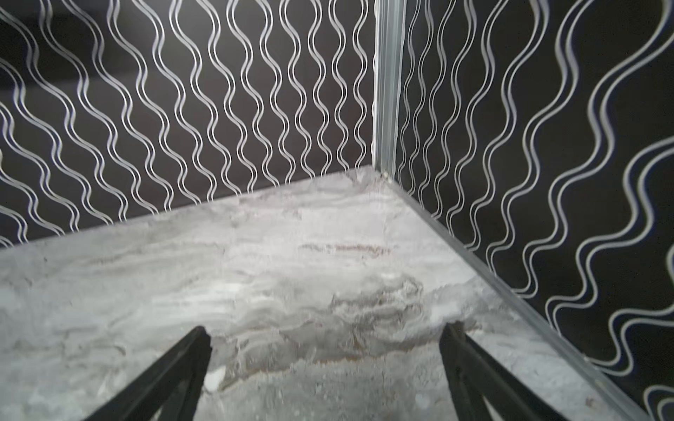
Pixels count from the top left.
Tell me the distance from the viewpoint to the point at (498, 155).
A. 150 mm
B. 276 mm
B
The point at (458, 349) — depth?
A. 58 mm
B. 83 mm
B
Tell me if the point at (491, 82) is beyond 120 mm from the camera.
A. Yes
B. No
A
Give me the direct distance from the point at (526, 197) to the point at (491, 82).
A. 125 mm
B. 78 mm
A
